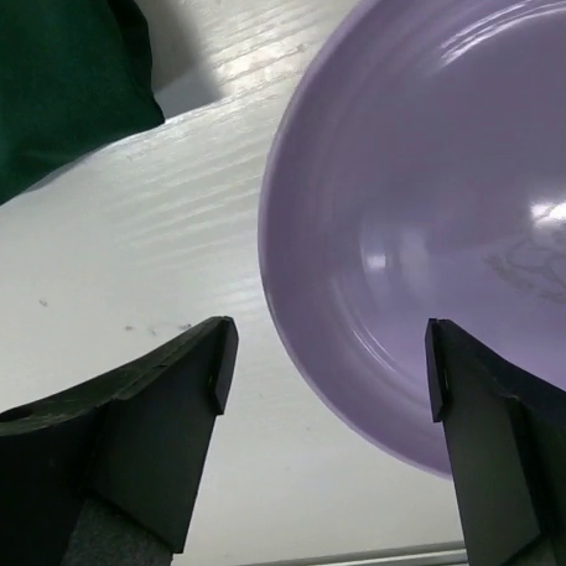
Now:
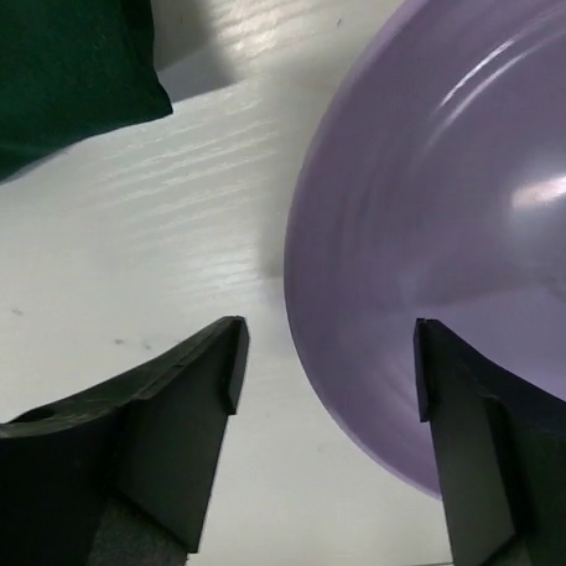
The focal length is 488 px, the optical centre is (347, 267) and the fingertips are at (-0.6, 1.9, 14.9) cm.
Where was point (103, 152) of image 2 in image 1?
[113, 160]
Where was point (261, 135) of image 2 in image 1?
[244, 142]
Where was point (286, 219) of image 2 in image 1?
[258, 206]
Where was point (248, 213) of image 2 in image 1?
[236, 210]
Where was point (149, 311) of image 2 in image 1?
[155, 299]
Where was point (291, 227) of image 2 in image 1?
[263, 212]
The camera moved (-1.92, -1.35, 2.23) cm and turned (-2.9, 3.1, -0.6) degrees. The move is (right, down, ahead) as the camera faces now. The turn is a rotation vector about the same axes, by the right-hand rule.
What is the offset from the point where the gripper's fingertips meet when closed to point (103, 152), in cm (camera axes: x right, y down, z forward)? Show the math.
Match in image 1: (113, 160)
Lens distortion: small
Without the rotation = (113, 160) rotated by (2.9, -3.1, 0.6) degrees = (78, 128)
Parallax in x = 78 - 103 = -25 px
Pixels from centre = 78 - 347 = -269 px
Depth = (focal length * move right - pixels from centre * move ahead) / parallax = (488 * (-1.92) - (-269) * 2.23) / (-25) = (-936.96 - (-599.87)) / (-25) = -337.09 / (-25) = 13.5 cm
Right of the camera = (x - centre x) * depth / focal length = (103 - 347) * 13.5 / 488 = -6.8 cm
Down from the camera = (y - centre y) * depth / focal length = (152 - 267) * 13.5 / 488 = -3.2 cm
Offset = (right, down, depth) - fingertips = (-6.8, -3.2, 13.5) - (-0.6, 1.9, 14.9) = (-6.2, -5.1, -1.4) cm
Between the fingers? no
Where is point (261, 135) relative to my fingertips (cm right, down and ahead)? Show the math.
Match in image 1: (244, 142)
Lens distortion: small
Without the rotation = (244, 142) rotated by (2.9, -3.1, 0.6) degrees = (216, 112)
Parallax in x = 216 - 261 = -45 px
Pixels from centre = 216 - 347 = -131 px
Depth = (focal length * move right - pixels from centre * move ahead) / parallax = (488 * (-1.92) - (-131) * 2.23) / (-45) = (-936.96 - (-292.13)) / (-45) = -644.83 / (-45) = 14.3 cm
Right of the camera = (x - centre x) * depth / focal length = (261 - 347) * 14.3 / 488 = -2.5 cm
Down from the camera = (y - centre y) * depth / focal length = (135 - 267) * 14.3 / 488 = -3.9 cm
Offset = (right, down, depth) - fingertips = (-2.5, -3.9, 14.3) - (-0.6, 1.9, 14.9) = (-1.9, -5.8, -0.6) cm
Between the fingers? no
